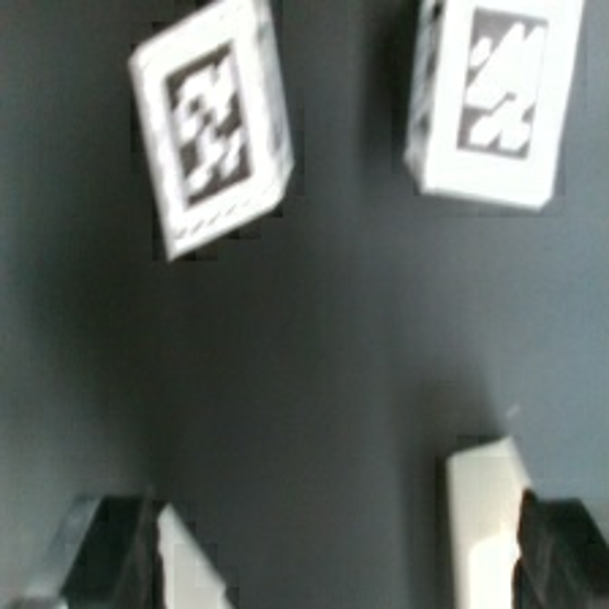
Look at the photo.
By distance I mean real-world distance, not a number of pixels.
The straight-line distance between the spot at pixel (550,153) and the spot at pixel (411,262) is 4.8 cm.
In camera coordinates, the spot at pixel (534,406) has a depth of 15.4 cm.
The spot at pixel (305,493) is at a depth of 16.4 cm.
